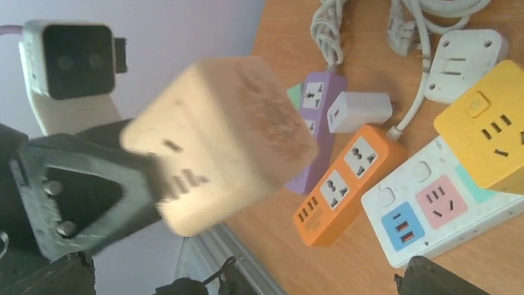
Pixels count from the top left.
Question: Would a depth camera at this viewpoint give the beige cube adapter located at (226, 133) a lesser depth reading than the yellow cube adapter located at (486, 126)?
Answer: Yes

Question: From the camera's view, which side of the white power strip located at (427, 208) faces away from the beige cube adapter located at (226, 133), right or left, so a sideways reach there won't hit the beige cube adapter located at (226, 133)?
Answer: Right

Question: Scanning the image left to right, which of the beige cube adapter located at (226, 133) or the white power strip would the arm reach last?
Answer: The white power strip

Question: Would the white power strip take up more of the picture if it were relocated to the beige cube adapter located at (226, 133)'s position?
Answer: Yes

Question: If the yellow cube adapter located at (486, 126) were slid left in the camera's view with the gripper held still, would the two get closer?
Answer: Yes

